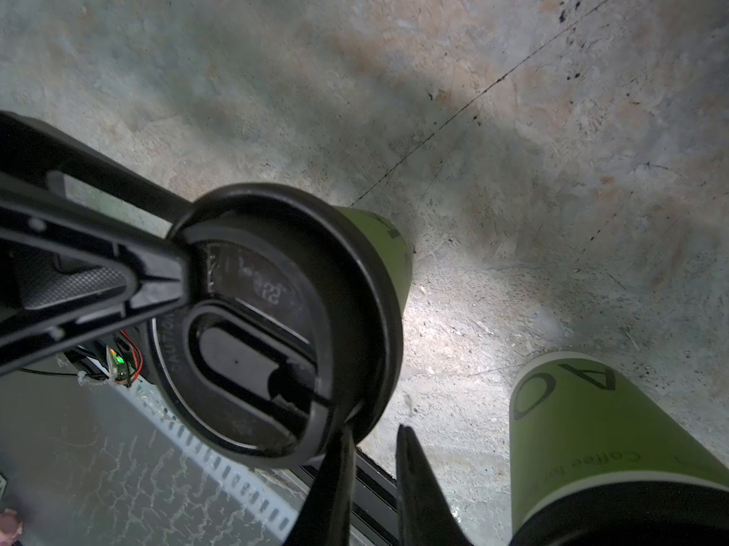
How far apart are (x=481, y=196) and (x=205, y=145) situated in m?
0.189

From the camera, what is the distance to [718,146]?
0.134 metres

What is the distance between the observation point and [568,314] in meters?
0.169

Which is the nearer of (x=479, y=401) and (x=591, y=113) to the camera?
(x=591, y=113)

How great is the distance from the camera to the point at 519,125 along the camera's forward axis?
0.157m

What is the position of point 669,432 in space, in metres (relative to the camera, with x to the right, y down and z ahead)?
(0.103, 0.051, 0.101)

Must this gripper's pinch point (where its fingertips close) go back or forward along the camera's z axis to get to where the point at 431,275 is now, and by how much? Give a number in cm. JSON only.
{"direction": "forward", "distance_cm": 9.4}

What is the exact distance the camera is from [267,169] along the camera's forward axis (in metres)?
0.209

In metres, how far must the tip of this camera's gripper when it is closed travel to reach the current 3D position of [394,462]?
0.151

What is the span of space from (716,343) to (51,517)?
67.8 cm

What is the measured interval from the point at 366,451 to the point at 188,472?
18.7 cm

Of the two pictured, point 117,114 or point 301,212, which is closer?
point 301,212

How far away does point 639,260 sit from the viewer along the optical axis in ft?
0.503

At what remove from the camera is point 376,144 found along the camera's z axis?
0.182 m

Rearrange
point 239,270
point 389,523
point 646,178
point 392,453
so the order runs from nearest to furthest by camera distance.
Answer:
point 389,523 < point 239,270 < point 646,178 < point 392,453

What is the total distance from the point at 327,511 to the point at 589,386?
0.125 meters

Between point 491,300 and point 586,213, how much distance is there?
0.064 m

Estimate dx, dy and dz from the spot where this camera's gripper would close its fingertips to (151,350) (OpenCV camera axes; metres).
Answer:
(-0.071, -0.026, 0.007)

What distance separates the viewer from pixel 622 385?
133 millimetres

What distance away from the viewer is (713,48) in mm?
128

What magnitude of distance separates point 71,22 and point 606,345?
415mm

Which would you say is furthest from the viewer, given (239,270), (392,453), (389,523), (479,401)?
(392,453)

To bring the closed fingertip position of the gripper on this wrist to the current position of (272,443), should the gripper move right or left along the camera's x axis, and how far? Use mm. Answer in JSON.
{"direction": "left", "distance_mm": 29}

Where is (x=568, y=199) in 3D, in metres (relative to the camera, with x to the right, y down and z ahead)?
(0.107, -0.036, 0.157)

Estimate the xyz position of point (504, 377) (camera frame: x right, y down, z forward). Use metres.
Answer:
(0.086, 0.060, 0.188)

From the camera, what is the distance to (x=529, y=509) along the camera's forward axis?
97 millimetres

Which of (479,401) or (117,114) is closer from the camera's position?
(479,401)
